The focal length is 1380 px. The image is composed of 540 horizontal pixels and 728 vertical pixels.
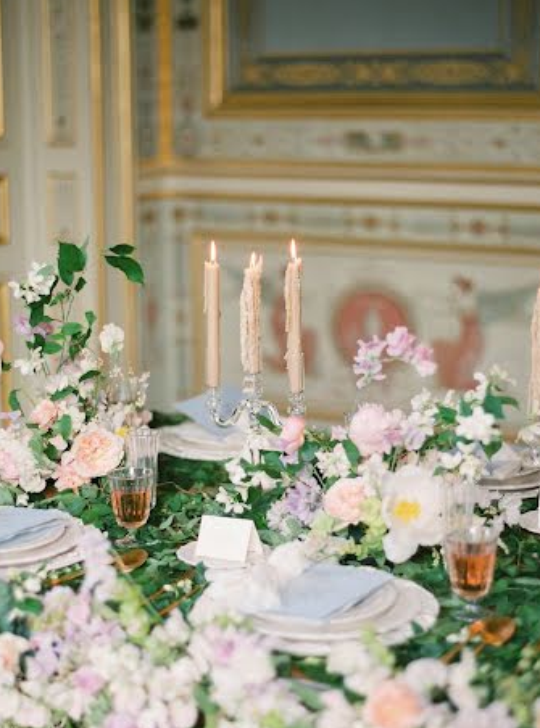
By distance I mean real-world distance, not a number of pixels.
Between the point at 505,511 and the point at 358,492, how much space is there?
312mm

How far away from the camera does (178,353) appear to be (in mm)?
5201

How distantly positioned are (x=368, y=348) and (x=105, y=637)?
69 cm

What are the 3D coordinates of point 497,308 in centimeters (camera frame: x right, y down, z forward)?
(75, -18, 457)

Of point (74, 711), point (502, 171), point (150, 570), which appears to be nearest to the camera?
point (74, 711)

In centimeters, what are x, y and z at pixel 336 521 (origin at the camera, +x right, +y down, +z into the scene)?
(9, 22, 193)

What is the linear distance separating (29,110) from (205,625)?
3449 mm

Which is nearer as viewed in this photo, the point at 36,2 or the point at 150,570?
the point at 150,570

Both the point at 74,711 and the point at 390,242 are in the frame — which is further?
the point at 390,242

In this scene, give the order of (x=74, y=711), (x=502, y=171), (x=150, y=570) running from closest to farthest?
(x=74, y=711) < (x=150, y=570) < (x=502, y=171)

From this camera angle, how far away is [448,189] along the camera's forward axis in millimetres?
4569

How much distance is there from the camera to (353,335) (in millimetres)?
4835

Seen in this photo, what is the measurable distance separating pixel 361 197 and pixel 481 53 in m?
0.62

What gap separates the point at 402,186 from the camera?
15.2 feet

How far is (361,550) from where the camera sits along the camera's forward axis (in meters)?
1.94

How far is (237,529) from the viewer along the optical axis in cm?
195

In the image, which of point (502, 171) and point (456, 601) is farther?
point (502, 171)

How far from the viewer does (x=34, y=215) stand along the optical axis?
481cm

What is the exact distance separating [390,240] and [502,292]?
1.41ft

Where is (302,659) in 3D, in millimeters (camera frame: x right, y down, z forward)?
(38, 345, 1610)

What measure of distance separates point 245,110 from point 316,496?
309 centimetres

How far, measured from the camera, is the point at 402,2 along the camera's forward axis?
4.62m

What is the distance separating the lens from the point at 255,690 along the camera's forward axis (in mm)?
1490
